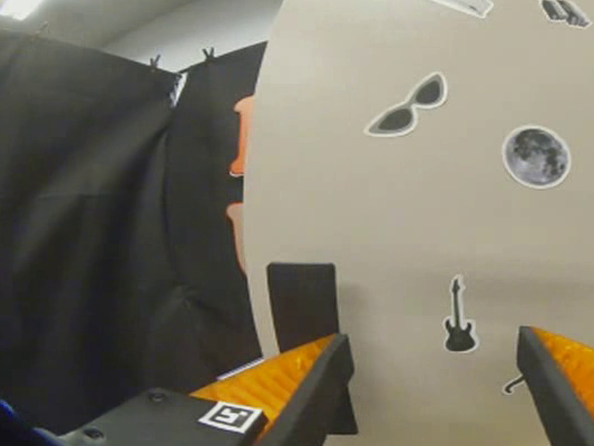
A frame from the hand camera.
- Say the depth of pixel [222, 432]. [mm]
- 82 millimetres
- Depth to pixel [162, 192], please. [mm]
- 1210 millimetres
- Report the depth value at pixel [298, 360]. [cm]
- 14.1 centimetres
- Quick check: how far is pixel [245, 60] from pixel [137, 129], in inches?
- 18.1 inches
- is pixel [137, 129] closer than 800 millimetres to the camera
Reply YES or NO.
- NO
